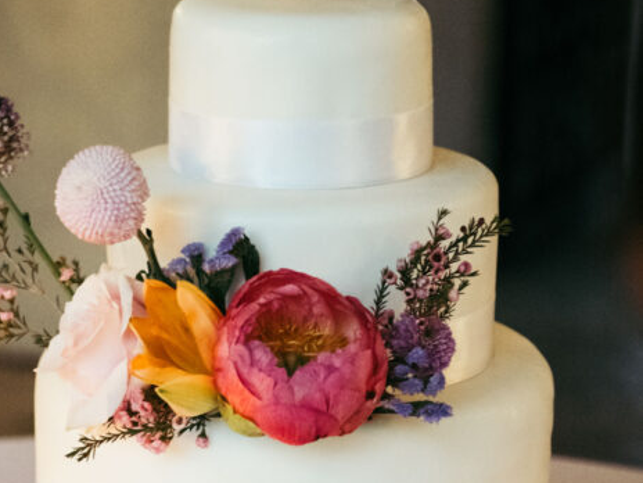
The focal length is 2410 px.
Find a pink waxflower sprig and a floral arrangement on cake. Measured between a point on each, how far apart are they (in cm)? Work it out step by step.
Pink waxflower sprig: pixel (427, 314), depth ~ 133.7 cm
Floral arrangement on cake: pixel (190, 304), depth ~ 130.6 cm
Offset across the image ~ 13.2 cm
Depth offset = 133.7 - 130.6 = 3.1 cm
Straight-line distance = sqrt(offset across the image**2 + depth offset**2) = sqrt(13.2**2 + 3.1**2) = 13.6 cm
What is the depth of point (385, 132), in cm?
140.2
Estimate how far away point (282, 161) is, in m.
1.393
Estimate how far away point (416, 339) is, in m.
1.324
